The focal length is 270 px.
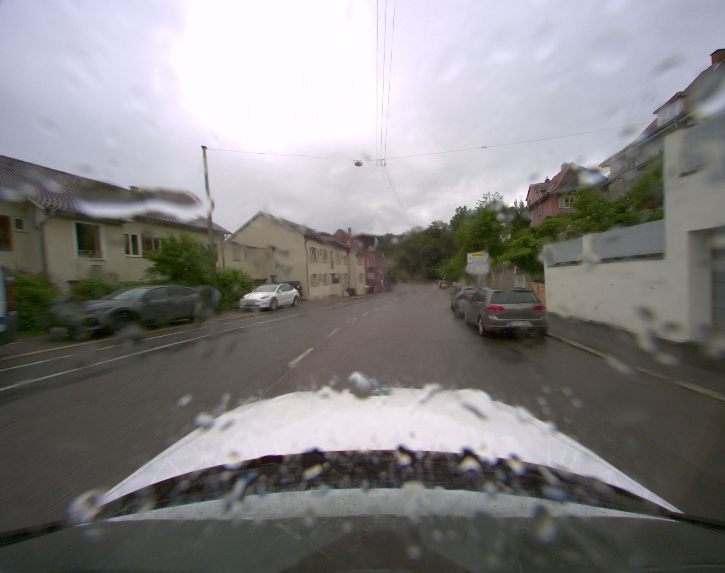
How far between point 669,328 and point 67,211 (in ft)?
71.1

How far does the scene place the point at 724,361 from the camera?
457 cm

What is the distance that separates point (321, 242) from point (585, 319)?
26553 mm

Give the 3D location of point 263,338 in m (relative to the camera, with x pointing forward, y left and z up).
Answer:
(7.72, 2.97, -1.50)

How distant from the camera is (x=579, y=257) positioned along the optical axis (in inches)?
383

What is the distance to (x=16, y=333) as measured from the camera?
219 inches

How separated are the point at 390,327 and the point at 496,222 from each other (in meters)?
28.1

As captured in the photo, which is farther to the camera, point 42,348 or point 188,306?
point 188,306

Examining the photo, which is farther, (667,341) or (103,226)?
(103,226)

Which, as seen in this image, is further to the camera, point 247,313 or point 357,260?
point 357,260

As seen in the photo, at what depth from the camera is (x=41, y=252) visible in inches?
470

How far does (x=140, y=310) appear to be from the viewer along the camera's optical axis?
8342 mm

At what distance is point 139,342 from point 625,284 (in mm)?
13428

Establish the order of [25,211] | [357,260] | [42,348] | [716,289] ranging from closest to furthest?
[716,289] < [42,348] < [25,211] < [357,260]

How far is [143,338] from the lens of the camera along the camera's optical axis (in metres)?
7.85

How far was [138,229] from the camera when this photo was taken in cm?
1654

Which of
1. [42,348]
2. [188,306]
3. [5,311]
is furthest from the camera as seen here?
[188,306]

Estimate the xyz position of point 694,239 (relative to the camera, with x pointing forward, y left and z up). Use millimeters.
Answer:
(5929, -7140, 971)

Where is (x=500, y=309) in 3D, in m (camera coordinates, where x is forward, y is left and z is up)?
(7.42, -3.63, -0.67)

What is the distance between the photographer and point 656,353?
17.2ft

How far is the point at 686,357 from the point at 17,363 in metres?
12.8

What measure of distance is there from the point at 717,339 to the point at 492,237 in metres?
30.4

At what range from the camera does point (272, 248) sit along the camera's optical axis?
2866 cm
